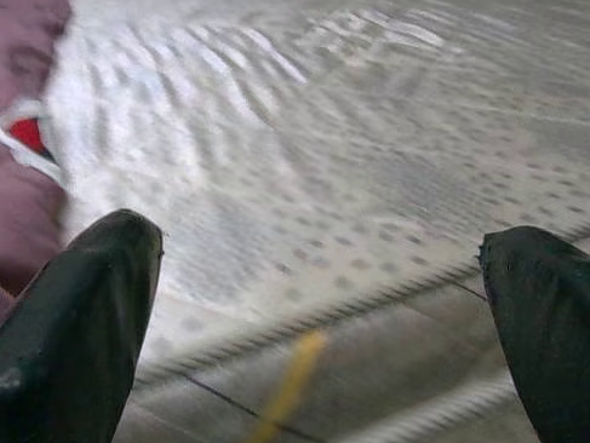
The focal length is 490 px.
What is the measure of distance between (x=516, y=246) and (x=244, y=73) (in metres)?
0.50

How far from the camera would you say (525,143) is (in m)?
0.41

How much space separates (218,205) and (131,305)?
25.5 centimetres

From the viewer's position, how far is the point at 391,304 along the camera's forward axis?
26.2 cm

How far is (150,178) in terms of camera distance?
0.37 m

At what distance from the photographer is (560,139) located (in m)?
0.41

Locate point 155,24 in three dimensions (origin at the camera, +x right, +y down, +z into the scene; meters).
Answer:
(-0.206, -0.291, 0.718)

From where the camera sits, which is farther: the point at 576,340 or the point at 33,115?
the point at 33,115

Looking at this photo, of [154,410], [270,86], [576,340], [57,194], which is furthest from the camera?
[270,86]

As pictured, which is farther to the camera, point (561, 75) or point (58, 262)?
point (561, 75)

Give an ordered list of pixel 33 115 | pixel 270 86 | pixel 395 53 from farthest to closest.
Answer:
pixel 395 53 > pixel 270 86 > pixel 33 115

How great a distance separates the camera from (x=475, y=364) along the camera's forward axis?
280mm

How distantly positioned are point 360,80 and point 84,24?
45.4cm

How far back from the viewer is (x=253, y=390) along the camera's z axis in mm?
234

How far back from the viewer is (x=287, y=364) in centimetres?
24.0

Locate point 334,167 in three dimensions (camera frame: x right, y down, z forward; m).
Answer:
(0.030, -0.041, 0.376)

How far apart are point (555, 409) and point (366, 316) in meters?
0.18

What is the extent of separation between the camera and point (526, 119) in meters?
0.44

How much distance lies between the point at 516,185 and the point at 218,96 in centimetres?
29.3

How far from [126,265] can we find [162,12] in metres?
0.80

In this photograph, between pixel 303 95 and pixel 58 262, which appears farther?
pixel 303 95

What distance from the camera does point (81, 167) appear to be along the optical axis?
37.9 centimetres

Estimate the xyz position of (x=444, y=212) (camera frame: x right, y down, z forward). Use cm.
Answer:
(9.7, -0.6, 32.5)
